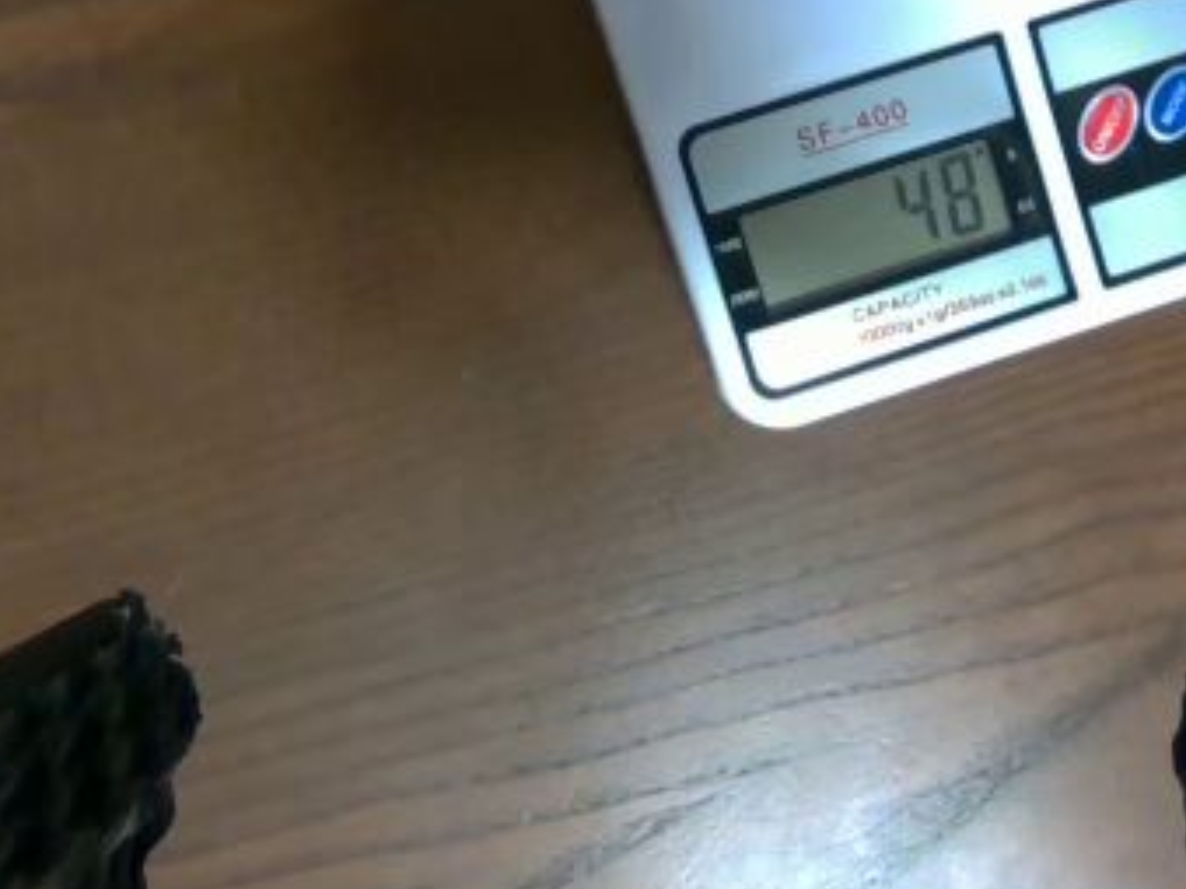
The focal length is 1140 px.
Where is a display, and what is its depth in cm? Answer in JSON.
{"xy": [914, 211], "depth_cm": 22.3}
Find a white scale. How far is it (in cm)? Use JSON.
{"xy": [1016, 103], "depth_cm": 22.4}
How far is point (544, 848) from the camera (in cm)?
22.9
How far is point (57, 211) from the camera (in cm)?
23.4
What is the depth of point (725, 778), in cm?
23.2
